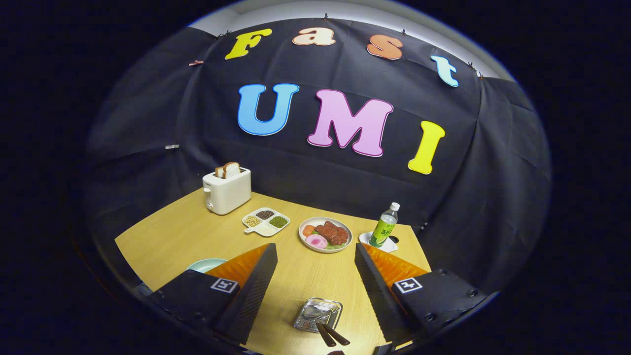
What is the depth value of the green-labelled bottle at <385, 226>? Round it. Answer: 46 cm.
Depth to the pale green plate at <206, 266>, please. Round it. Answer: 30 cm.
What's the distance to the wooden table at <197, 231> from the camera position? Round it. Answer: 43 cm.
